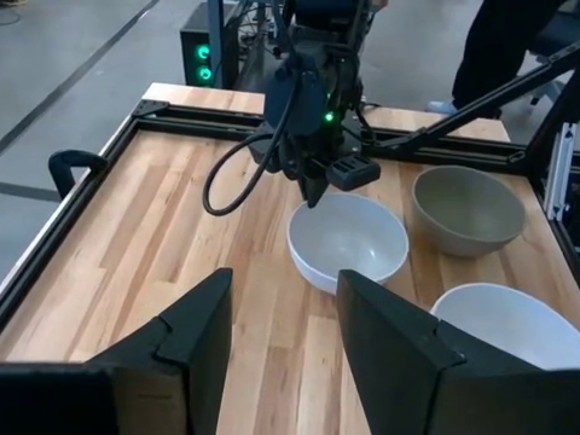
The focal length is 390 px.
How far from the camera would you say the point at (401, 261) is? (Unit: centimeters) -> The point at (401, 261) sits about 48.3 cm away.
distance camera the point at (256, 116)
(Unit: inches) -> It's roughly 30.8 in from the lens.
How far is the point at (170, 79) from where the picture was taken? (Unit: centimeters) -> 275.4 cm.
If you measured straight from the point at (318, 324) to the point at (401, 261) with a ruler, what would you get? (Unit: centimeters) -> Looks like 12.7 cm.
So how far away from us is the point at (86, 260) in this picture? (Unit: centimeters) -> It's roughly 52.4 cm from the lens.
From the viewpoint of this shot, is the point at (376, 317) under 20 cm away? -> yes
